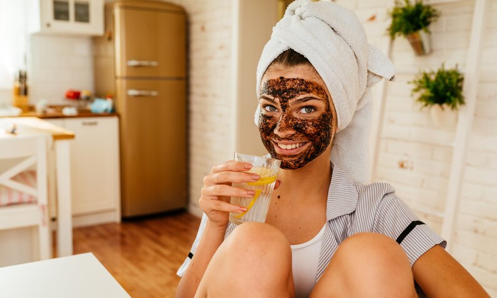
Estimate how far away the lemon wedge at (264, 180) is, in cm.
98.9
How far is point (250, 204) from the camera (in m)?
1.007
